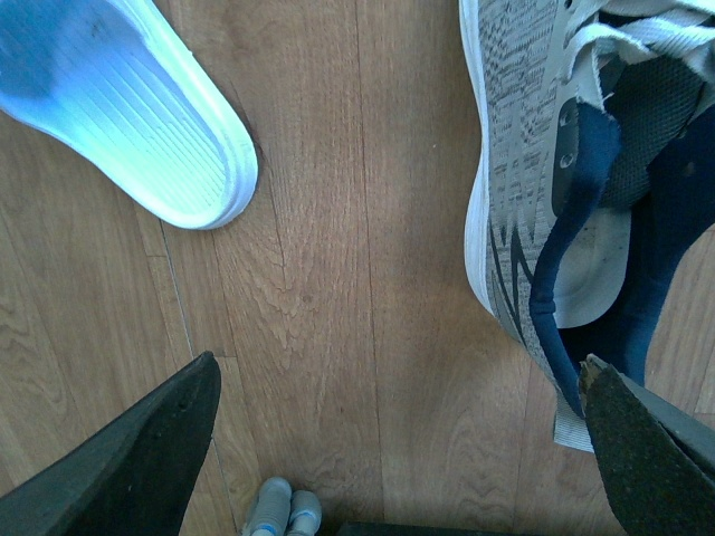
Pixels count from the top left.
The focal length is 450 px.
lateral correction for the sneaker at (525,168) - 0.057m to the right
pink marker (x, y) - Can't see any pink marker
